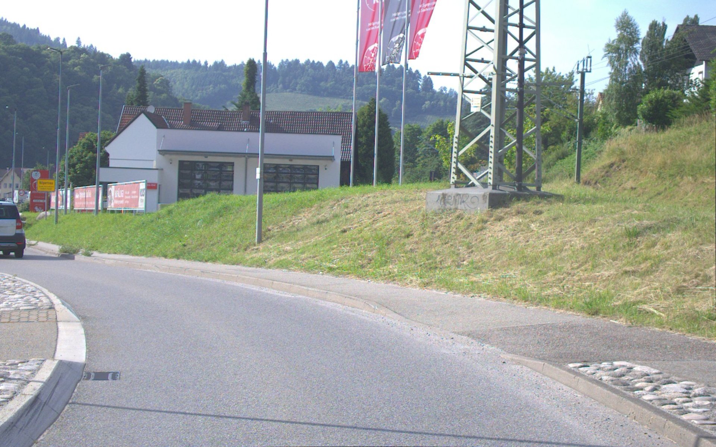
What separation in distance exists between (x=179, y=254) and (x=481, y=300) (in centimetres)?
1593

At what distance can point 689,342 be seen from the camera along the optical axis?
12.7 m

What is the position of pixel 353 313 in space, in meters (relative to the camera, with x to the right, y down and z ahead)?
(-0.02, 1.23, 16.75)

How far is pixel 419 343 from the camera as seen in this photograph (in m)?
13.4

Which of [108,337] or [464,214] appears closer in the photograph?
[108,337]

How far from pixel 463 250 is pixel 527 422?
14101 millimetres

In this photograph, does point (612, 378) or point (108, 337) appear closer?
point (612, 378)

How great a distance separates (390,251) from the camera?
2428cm

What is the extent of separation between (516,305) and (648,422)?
8.43 m

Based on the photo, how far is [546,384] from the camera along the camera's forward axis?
10.4 meters

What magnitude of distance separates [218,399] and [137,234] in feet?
99.5

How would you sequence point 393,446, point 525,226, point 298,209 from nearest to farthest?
point 393,446
point 525,226
point 298,209

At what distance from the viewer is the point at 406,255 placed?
23.8m

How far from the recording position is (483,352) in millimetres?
12560

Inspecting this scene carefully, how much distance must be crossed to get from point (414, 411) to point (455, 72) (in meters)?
17.6

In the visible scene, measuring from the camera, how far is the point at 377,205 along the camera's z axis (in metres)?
28.8

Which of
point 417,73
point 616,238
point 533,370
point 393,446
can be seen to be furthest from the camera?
point 417,73

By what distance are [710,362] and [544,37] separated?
15204mm

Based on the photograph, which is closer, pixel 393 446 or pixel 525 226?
pixel 393 446

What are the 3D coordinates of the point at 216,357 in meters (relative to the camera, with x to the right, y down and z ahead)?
(-1.30, 1.29, 11.94)

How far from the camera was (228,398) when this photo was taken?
30.8 feet

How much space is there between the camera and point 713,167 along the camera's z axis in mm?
66322

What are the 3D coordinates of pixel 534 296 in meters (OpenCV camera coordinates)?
(2.45, 1.05, 17.49)
